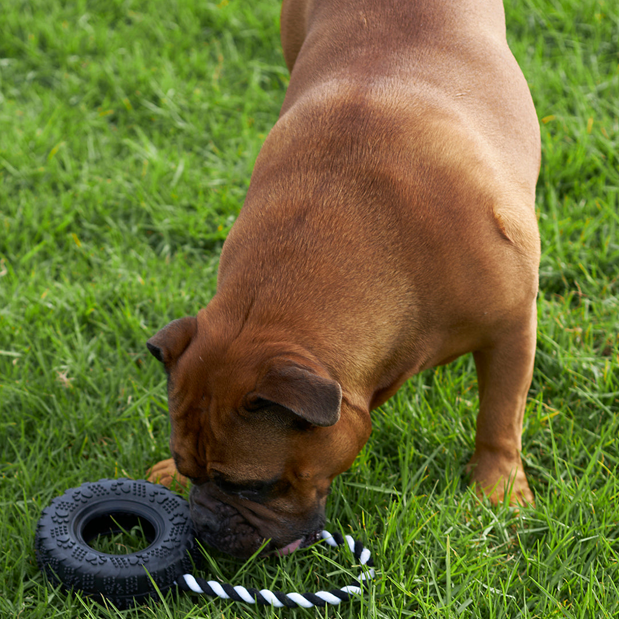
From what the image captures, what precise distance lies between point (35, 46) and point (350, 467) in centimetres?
514

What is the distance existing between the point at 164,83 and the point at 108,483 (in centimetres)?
388

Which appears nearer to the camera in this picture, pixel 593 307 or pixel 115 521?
pixel 115 521

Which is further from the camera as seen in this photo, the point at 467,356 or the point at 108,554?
the point at 467,356

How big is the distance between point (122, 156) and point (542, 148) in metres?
2.99

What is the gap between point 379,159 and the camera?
3091mm

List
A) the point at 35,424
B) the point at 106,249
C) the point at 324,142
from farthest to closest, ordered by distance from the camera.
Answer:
1. the point at 106,249
2. the point at 35,424
3. the point at 324,142

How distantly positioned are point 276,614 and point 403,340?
3.91 feet

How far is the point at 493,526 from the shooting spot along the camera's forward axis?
3.54m

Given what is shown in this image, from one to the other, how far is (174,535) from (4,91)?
183 inches

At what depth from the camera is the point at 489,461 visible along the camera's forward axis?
12.4 feet

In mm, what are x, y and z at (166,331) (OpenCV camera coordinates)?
(-518, 80, 2973)

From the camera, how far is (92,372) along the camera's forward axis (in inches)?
175

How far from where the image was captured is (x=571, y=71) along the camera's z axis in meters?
6.19

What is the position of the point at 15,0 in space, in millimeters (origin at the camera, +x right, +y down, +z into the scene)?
(-2607, -2739, 7267)

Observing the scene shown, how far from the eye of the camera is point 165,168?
574cm

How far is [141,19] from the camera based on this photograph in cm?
713

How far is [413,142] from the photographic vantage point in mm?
3150

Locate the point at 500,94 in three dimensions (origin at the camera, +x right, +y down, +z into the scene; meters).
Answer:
(0.84, -0.95, 3.64)

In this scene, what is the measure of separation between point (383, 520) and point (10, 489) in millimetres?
1739

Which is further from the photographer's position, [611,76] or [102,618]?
[611,76]

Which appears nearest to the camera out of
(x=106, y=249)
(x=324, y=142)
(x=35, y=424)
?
(x=324, y=142)

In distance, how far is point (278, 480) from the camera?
9.62ft
